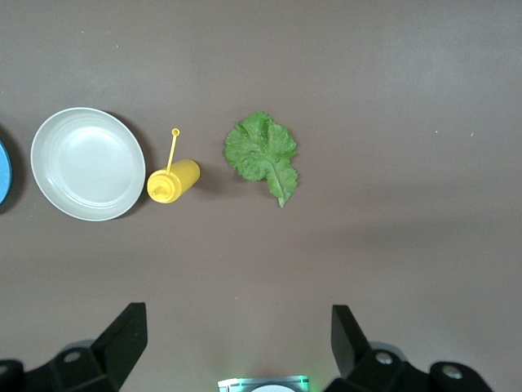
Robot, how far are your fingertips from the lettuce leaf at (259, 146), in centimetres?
Approximately 41.4 cm
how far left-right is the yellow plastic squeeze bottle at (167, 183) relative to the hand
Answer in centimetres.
Left by 11.5 cm
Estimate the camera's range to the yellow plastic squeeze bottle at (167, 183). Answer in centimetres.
Approximately 42.5 cm
